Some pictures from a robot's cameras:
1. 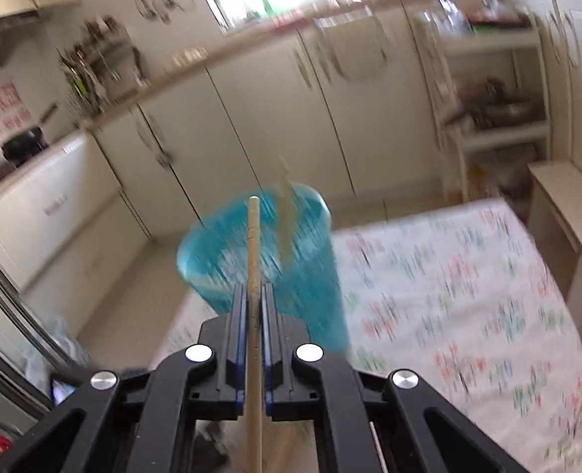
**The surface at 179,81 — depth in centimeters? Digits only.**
100.1

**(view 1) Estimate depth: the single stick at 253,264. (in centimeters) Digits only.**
13.9

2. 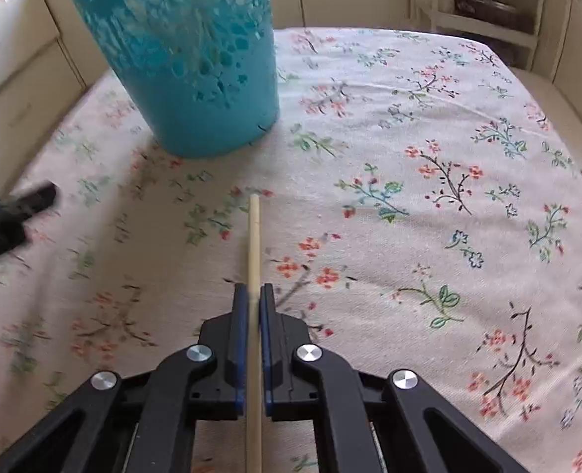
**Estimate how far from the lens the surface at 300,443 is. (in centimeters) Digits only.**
9.9

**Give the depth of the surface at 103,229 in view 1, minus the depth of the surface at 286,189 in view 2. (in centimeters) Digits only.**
107.4

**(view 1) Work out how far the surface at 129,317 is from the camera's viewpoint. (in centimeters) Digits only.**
116.3

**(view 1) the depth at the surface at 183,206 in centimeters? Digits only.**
138.7

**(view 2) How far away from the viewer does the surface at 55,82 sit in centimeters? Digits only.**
93.6

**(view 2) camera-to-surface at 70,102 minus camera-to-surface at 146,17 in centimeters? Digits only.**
96.6

